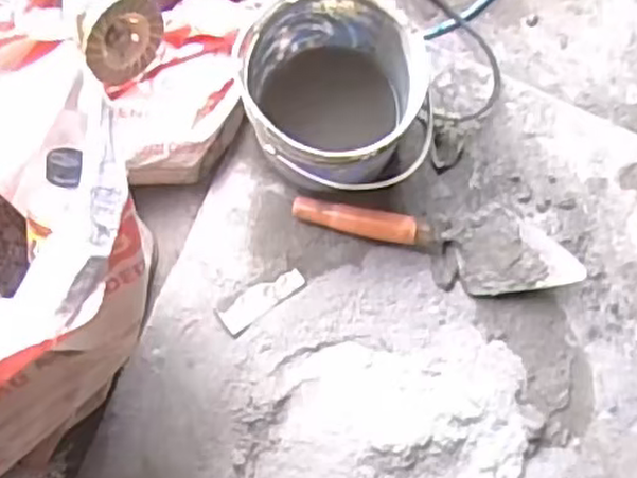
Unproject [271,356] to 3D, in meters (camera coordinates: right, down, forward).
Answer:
(-0.051, 0.130, 0.850)

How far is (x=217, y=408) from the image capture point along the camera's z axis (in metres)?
0.858

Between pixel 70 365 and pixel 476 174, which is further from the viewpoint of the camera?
pixel 476 174

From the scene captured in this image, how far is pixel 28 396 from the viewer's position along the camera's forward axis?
0.643 metres

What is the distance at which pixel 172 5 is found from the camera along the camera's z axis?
85.5 cm

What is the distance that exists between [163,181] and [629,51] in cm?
59.0

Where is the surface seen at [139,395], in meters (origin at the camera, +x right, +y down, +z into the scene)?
(-0.200, 0.175, 0.863)

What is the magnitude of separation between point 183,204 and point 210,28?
20.5cm

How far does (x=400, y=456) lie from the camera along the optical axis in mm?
793

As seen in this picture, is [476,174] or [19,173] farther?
[476,174]

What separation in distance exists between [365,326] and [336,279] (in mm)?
64

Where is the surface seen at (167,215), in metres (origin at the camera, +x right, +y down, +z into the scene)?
(-0.178, -0.027, 0.918)

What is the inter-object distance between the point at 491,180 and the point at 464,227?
68mm

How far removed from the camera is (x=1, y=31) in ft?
2.562

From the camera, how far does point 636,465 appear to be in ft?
2.874

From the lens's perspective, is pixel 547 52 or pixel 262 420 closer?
pixel 262 420

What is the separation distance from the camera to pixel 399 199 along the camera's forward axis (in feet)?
2.948

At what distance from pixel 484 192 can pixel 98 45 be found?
45.7 centimetres

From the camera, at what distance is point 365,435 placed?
795 mm

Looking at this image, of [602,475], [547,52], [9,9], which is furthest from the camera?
[547,52]

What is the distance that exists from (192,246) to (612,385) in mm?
513

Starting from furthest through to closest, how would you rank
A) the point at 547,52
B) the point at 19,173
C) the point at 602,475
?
the point at 547,52 > the point at 602,475 > the point at 19,173

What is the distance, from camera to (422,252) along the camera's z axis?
0.895m
